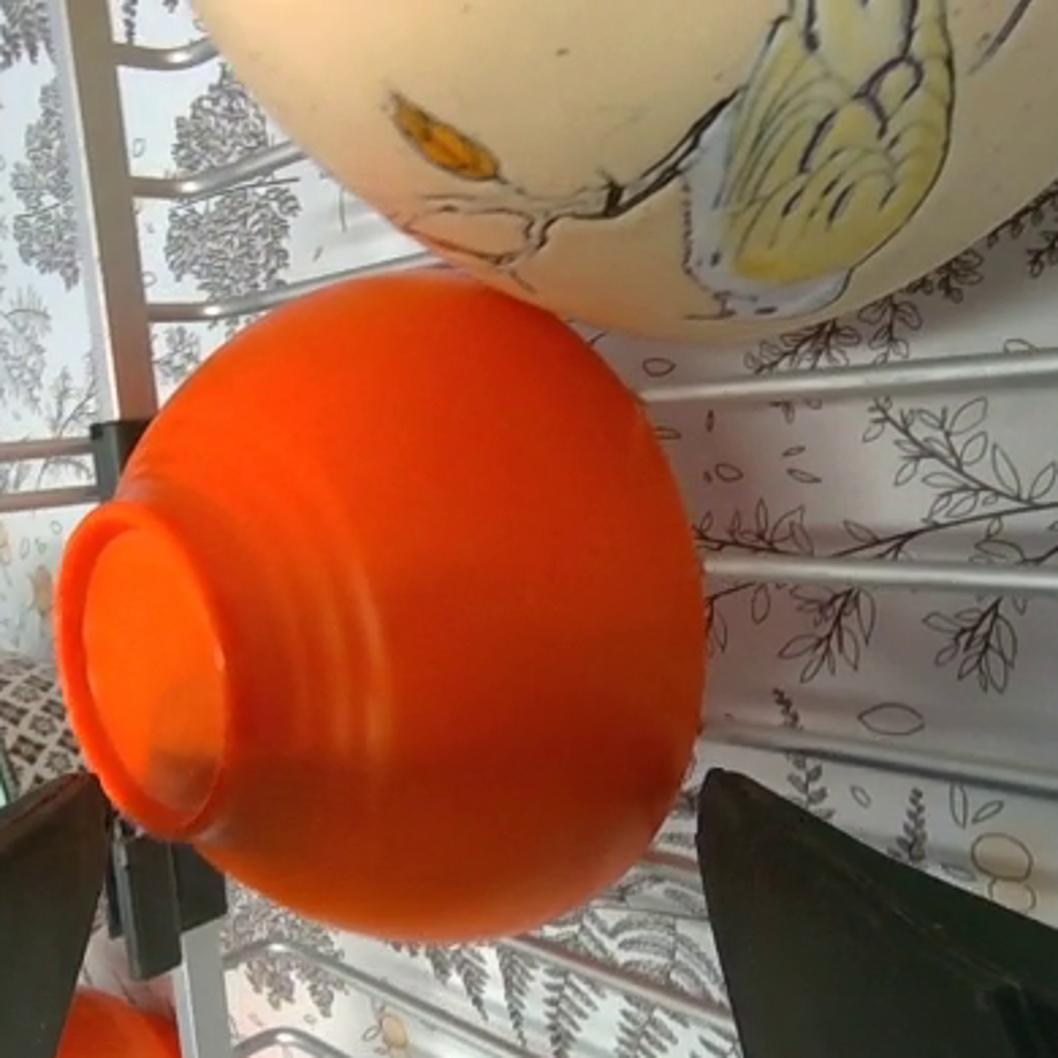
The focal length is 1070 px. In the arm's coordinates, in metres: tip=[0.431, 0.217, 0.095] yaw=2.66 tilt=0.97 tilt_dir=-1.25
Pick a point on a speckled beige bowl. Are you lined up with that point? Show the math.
Speckled beige bowl: at (655, 166)
Going straight down, the gripper lands at: (400, 797)
Gap right in the picture ≈ 0.043 m
Gap up in the picture ≈ 0.075 m
Picture right, in the arm's axes = (cos(yaw), sin(yaw)) = (cos(2.66), sin(2.66)) = (-0.886, 0.463)
Picture up, in the arm's axes = (-sin(yaw), cos(yaw)) = (-0.463, -0.886)
Move = gap right · picture right + gap up · picture up = 0.043 · (-0.886, 0.463) + 0.075 · (-0.463, -0.886) = (-0.073, -0.047) m
Goal = tip + move = (0.431, 0.217) + (-0.073, -0.047) = (0.358, 0.170) m
Length of the move = √((-0.073)² + (-0.047)²) = 0.087 m
Lined up (within 0.02 m)? 0.087 ≥ 0.02, so no
